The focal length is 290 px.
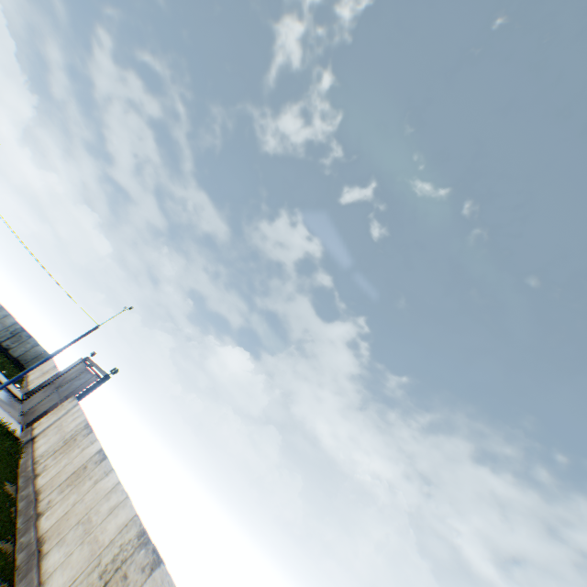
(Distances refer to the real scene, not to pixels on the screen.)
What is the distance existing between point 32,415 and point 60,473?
13426 mm

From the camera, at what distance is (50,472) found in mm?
14578

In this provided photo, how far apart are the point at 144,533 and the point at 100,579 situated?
4.55ft

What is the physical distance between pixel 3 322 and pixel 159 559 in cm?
4302

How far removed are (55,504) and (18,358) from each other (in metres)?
35.4

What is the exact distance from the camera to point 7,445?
54.7ft

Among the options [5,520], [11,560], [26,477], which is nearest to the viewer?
[11,560]

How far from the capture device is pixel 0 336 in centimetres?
3625

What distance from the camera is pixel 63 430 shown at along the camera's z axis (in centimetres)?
1806

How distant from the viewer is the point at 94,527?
10.3 m

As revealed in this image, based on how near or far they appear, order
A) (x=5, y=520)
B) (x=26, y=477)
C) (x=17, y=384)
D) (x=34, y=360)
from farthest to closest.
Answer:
(x=34, y=360)
(x=17, y=384)
(x=26, y=477)
(x=5, y=520)

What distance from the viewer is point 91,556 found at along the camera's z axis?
30.6 feet

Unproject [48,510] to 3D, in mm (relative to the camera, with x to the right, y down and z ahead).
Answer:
(-10181, 9002, 12180)

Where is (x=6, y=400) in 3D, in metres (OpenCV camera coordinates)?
(-23.90, 8.91, 24.47)

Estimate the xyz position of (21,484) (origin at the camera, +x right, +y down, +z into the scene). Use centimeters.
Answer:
(-1366, 961, 1474)

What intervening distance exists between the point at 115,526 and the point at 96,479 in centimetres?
356

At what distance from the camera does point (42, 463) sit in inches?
619

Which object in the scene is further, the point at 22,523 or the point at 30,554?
the point at 22,523

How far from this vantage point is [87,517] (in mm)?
10836

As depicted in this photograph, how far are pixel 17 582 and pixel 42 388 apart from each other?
2426 cm

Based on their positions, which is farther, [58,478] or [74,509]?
[58,478]

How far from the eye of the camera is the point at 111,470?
498 inches

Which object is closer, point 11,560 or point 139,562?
point 139,562
